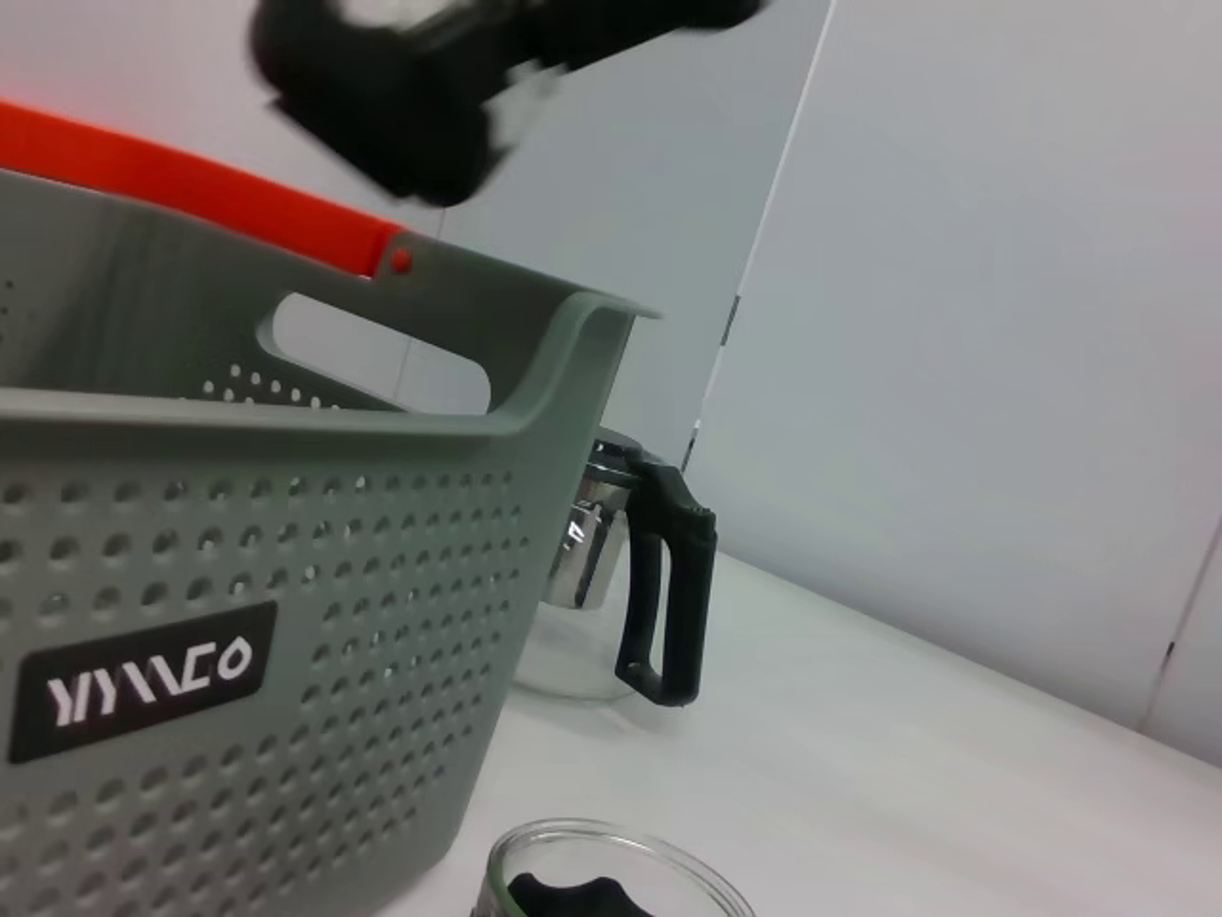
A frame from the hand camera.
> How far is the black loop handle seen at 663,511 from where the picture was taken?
0.526 metres
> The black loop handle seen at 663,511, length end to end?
0.108 metres
